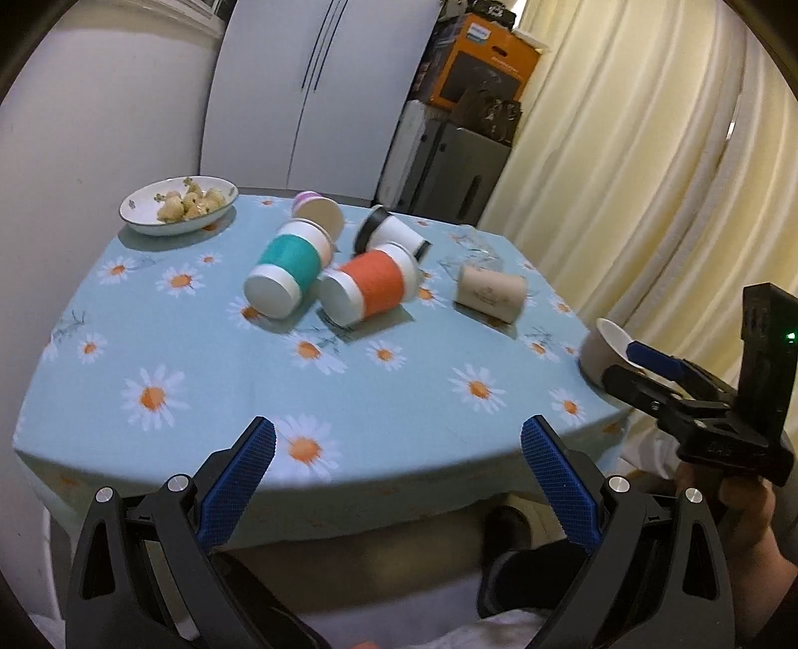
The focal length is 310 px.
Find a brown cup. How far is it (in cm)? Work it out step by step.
Position in the image: (494, 294)
Endpoints: (486, 314), (495, 271)
Span in the image = sqrt((495 - 486)^2 + (314 - 271)^2) = 44 px
Actual span ≈ 5.8 cm
Depth = focal length * actual span / span in the image = 310 * 5.8 / 44 = 40.9 cm
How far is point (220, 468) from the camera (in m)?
0.073
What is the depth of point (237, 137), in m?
1.151
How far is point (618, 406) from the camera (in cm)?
36.7
